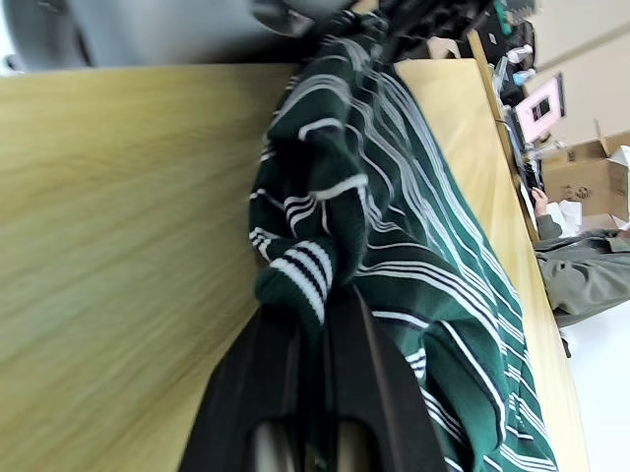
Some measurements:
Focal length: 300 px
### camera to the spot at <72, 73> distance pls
7.4 centimeters.

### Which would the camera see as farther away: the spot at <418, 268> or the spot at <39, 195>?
The spot at <418, 268>.

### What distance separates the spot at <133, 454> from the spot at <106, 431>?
0.8 centimeters.

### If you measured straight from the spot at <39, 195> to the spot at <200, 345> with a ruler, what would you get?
4.9 centimeters.

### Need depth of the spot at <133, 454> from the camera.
6.4 centimeters.

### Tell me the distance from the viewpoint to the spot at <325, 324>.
7.0 centimeters.

